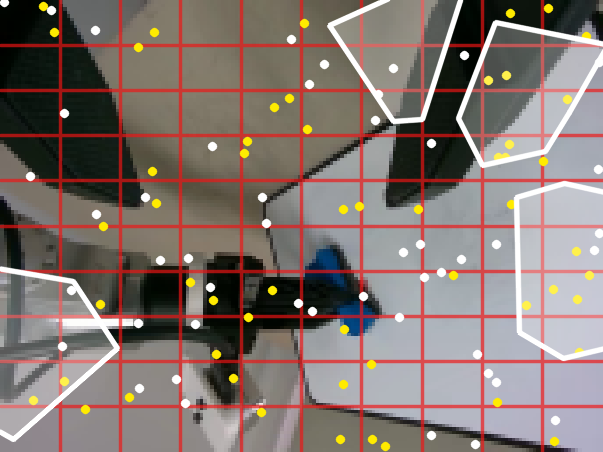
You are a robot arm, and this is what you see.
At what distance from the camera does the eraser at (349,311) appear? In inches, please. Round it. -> 11 inches
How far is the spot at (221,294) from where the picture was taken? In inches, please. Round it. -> 9 inches
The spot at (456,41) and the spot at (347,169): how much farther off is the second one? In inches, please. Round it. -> 9 inches
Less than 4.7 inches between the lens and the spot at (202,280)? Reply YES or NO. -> NO
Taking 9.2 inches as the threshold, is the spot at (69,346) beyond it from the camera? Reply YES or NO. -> NO
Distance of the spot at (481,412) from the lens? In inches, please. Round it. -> 8 inches
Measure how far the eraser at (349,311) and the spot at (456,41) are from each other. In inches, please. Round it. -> 9 inches
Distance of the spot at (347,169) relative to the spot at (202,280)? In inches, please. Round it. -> 5 inches
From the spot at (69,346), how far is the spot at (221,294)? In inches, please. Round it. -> 4 inches
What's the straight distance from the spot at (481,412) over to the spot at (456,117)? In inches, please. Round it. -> 8 inches
